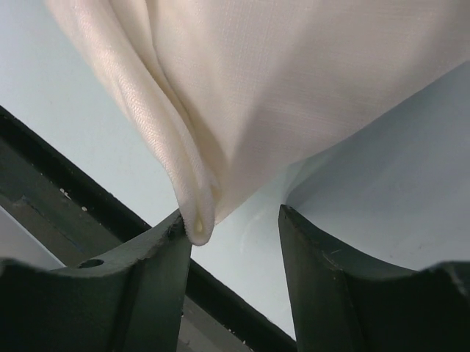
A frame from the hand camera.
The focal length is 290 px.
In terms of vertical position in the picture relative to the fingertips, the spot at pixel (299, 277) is further down.
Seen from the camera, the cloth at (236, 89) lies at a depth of 12 cm.
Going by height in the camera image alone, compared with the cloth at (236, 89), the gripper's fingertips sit lower.
